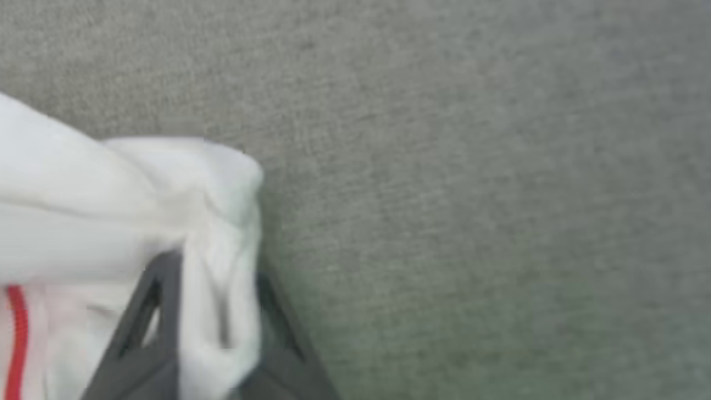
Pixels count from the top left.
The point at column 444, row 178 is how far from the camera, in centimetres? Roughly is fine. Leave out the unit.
12
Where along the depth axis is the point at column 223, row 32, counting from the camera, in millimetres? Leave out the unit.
134
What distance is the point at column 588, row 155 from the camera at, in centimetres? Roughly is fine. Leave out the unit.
13
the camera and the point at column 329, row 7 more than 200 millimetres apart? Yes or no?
no
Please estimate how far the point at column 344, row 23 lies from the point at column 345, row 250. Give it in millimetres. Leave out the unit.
51
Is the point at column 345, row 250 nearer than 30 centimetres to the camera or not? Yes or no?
yes
